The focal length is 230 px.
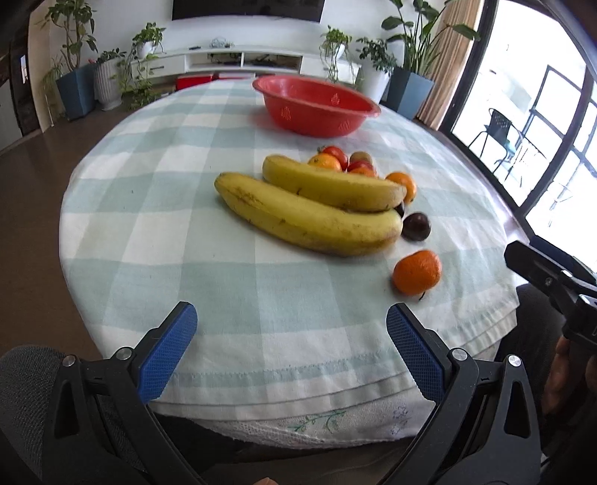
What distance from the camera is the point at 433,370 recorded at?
0.061m

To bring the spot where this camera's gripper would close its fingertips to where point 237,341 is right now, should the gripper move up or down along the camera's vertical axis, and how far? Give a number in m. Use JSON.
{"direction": "down", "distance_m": 0.025}

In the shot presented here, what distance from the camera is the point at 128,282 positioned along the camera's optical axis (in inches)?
5.14

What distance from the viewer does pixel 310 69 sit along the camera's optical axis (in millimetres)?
1599

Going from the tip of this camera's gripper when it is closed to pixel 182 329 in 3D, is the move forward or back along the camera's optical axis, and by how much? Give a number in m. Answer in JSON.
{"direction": "back", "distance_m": 0.035}

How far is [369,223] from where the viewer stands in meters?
0.161

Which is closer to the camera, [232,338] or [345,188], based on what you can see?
[232,338]

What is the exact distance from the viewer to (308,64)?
1559 mm

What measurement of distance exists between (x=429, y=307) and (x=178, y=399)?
18.7 cm

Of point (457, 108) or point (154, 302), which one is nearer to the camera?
point (154, 302)

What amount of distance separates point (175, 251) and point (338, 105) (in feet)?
1.259

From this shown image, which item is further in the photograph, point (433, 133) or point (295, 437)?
point (433, 133)

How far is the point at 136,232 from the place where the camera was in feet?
0.519

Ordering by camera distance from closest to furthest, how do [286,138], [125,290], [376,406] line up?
[376,406] → [125,290] → [286,138]

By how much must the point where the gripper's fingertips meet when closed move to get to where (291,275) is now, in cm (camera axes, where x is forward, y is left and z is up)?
(2.7, 0.0, 1.0)

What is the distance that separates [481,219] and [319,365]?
315mm

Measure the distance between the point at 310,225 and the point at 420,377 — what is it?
0.383 feet

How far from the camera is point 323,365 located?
121mm

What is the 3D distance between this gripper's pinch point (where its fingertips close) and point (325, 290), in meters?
0.033

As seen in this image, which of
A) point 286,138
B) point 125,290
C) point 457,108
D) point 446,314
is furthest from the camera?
point 457,108

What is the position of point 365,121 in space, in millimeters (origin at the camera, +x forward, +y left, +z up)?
(391, -145, 229)

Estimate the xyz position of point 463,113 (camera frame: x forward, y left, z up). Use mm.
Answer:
(1890, -2087, 1527)

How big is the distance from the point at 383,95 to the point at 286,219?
8.400 feet

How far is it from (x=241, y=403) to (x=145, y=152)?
0.917ft

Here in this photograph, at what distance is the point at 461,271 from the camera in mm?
184

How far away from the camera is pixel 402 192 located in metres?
0.173

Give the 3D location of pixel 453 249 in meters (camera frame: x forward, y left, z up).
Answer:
(0.201, -0.173, -0.011)
